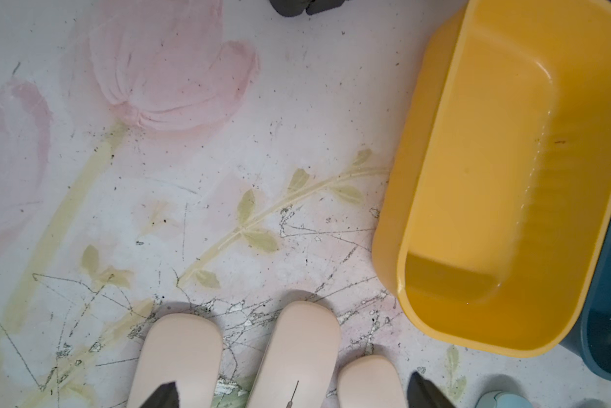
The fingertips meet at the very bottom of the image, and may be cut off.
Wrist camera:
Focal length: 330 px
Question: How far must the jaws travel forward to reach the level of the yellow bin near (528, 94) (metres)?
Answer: 0.245 metres

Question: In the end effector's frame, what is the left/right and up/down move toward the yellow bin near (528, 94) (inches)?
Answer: 8.2 inches right / 1.8 inches up

